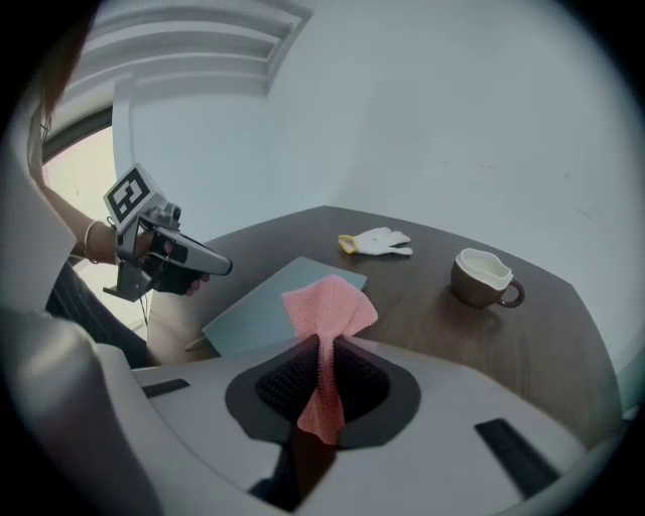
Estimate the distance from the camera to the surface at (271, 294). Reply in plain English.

Maybe 23.3 cm.

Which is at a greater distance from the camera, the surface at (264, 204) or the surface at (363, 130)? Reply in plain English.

Farther: the surface at (264, 204)

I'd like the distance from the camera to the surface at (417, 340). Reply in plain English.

Close to 16.4 cm.

